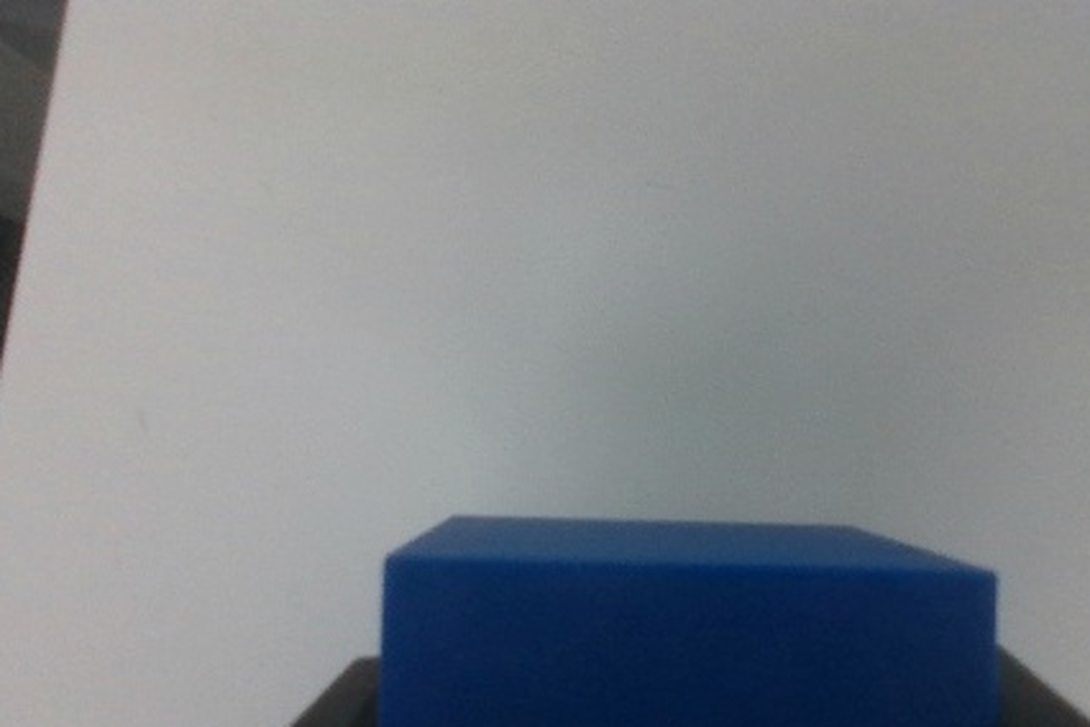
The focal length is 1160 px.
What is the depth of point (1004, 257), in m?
0.19
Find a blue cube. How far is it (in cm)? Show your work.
Location: (687, 697)
Endpoints: (379, 710), (994, 710)
Size in pixels = 994 - 379 = 615 px
Real size ≈ 5.3 cm
Distance = focal length · real size / size in pixels = 1160 · 5.3 / 615 = 10.0 cm
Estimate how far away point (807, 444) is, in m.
0.18
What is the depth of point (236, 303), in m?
0.18
